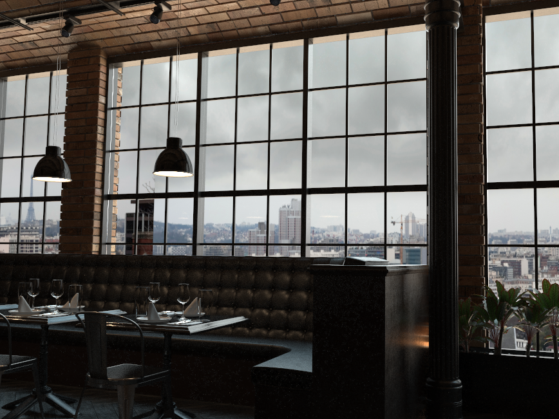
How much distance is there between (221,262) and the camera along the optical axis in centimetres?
542

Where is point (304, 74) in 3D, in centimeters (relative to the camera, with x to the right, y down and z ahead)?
(25, -137, 579)

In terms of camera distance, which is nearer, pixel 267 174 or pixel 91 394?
pixel 91 394

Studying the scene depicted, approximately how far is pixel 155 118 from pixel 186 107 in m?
0.41

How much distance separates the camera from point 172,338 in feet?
16.0

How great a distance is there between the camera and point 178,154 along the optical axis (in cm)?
405

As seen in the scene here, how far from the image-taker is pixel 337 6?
18.1 feet

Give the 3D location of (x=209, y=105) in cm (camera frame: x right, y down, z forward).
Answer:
(-76, -113, 627)

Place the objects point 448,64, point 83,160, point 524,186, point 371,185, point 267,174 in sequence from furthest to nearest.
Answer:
point 83,160
point 267,174
point 371,185
point 524,186
point 448,64

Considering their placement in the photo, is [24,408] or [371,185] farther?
[371,185]

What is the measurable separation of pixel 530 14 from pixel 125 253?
480 cm

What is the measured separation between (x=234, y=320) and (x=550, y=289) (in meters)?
2.45

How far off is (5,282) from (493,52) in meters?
5.53

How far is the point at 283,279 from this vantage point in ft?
16.9

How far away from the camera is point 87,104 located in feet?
21.9

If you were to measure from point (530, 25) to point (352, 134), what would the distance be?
1871 mm

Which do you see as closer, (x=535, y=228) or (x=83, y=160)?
(x=535, y=228)

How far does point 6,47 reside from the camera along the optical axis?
22.8 ft

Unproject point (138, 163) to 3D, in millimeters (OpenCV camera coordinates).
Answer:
(-1595, -525, 6538)

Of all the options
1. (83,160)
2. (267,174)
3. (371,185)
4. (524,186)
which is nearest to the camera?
(524,186)

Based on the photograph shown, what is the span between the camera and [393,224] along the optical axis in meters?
5.40

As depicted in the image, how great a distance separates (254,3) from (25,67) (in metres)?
3.35

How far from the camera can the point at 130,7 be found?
17.5 ft
